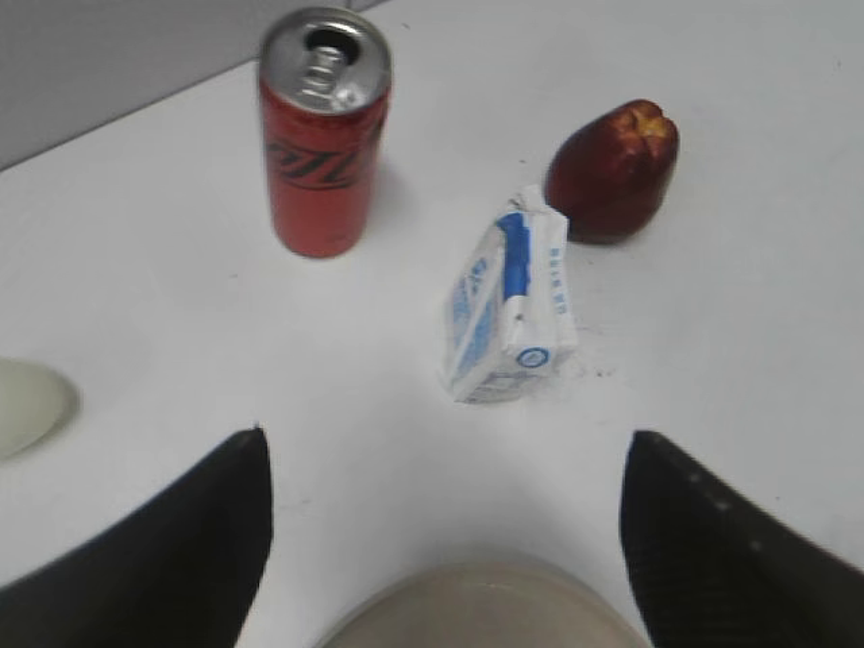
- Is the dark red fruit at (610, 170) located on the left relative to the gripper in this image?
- No.
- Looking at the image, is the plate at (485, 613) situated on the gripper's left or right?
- Right.
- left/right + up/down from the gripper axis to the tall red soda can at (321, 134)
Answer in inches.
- 2.0in to the left and 1.7in up.
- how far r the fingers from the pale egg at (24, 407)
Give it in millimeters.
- 292mm.
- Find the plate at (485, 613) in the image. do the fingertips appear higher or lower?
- Higher.
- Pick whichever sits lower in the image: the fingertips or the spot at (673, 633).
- The spot at (673, 633).
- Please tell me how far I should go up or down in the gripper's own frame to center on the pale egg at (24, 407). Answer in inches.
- 3.5in down.
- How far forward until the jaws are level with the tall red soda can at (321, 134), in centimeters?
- 18.7cm.
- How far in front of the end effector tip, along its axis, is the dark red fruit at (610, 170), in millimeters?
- 278mm.
